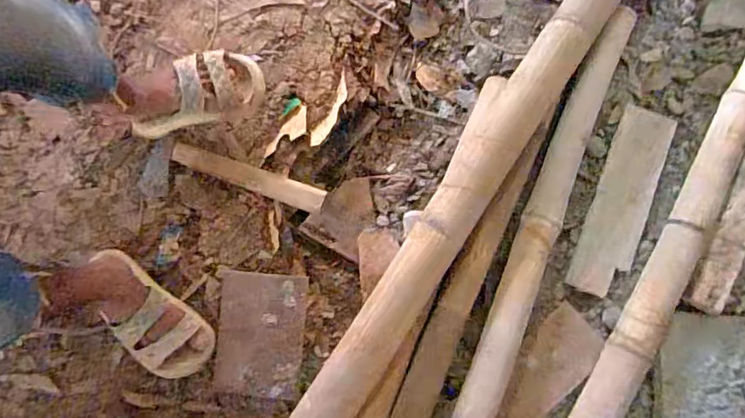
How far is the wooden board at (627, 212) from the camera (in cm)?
89.6
